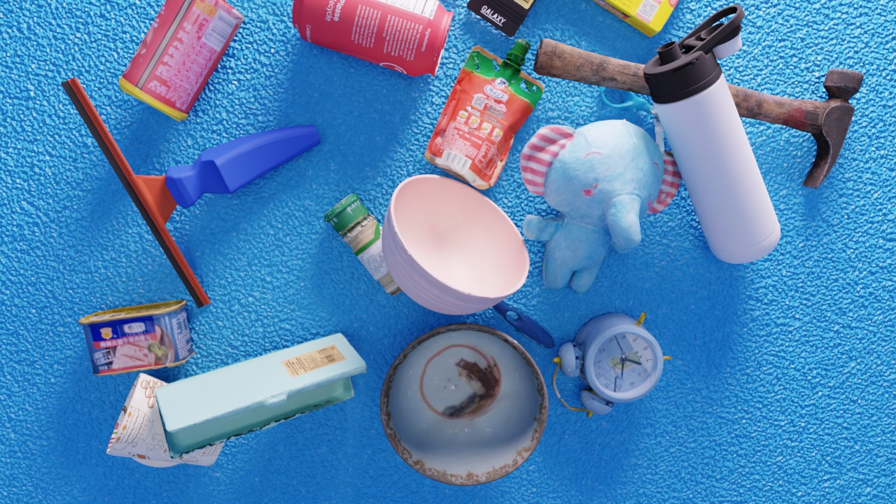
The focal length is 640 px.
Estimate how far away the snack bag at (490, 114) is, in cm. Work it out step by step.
Edge pixels: (523, 39), (452, 175)
Actual size parallel to the image plane: about 15.5 cm
Size in pixels = sqrt((523 - 452)^2 + (175 - 39)^2) = 153 px
Depth = focal length * actual size / size in pixels = 640 * 15.5 / 153 = 64.8 cm
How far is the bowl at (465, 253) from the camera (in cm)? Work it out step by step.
Edge pixels: (383, 250), (527, 250)
Actual size parallel to the image plane: about 14.1 cm
Size in pixels = 527 - 383 = 144 px
Depth = focal length * actual size / size in pixels = 640 * 14.1 / 144 = 62.7 cm
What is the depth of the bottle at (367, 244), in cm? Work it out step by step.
Edge pixels: (331, 207), (400, 291)
Actual size parallel to the image plane: about 11.1 cm
Size in pixels = sqrt((400 - 331)^2 + (291 - 207)^2) = 109 px
Depth = focal length * actual size / size in pixels = 640 * 11.1 / 109 = 65.2 cm
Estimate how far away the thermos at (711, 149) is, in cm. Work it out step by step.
Edge pixels: (699, 24), (738, 263)
Actual size parallel to the image plane: about 23.2 cm
Size in pixels = sqrt((738 - 699)^2 + (263 - 24)^2) = 242 px
Depth = focal length * actual size / size in pixels = 640 * 23.2 / 242 = 61.4 cm
